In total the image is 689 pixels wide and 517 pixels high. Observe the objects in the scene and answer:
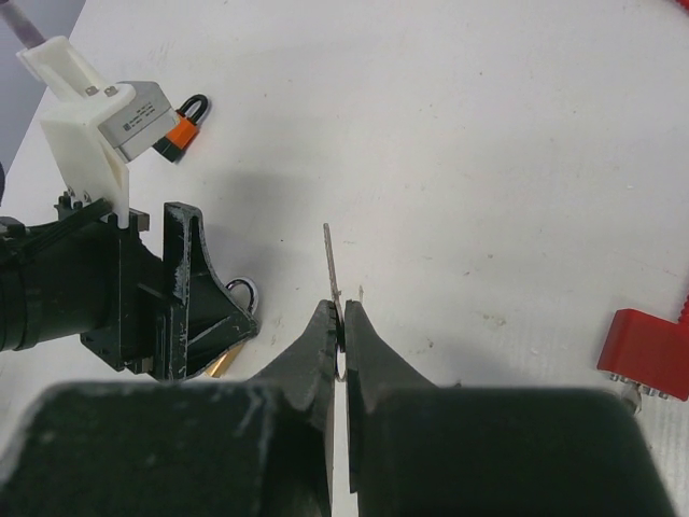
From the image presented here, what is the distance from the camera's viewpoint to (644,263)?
0.688ft

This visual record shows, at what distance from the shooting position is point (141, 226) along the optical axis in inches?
8.54

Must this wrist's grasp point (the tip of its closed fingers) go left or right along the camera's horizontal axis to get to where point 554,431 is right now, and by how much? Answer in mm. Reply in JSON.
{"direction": "right", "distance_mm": 18}

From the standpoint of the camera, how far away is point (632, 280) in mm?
210

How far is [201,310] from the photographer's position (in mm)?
252

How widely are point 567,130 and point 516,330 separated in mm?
123

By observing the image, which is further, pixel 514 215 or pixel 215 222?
pixel 215 222

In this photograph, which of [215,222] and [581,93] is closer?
[581,93]

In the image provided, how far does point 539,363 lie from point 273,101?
0.30 metres

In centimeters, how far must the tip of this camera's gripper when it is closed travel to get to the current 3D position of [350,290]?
13.4

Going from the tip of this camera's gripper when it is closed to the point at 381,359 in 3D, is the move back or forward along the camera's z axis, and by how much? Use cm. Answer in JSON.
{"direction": "back", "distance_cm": 5.7}

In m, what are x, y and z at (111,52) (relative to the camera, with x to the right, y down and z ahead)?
(-0.317, -0.283, 0.560)

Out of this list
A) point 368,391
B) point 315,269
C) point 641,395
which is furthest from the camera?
point 315,269

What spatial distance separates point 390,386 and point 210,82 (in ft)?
1.43

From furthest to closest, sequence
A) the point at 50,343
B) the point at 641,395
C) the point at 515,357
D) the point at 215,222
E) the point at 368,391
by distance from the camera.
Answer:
the point at 50,343 → the point at 215,222 → the point at 515,357 → the point at 641,395 → the point at 368,391

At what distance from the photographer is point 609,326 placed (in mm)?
209

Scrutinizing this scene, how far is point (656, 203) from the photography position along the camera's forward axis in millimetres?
215

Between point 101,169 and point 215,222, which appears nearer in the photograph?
point 101,169

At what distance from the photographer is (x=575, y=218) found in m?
0.23

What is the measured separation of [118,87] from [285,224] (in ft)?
0.49

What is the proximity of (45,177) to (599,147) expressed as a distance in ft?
2.02

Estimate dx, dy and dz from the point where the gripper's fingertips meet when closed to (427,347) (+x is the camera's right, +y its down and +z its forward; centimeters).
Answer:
(5.0, 3.3, 9.8)

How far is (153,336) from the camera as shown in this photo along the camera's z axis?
0.23 meters

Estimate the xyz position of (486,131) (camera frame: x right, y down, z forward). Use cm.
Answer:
(9.1, -8.4, 27.2)

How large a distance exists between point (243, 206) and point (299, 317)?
0.12 m

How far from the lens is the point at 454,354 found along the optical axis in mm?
239

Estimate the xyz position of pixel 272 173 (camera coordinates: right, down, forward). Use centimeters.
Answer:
(-6.1, -7.3, 34.9)
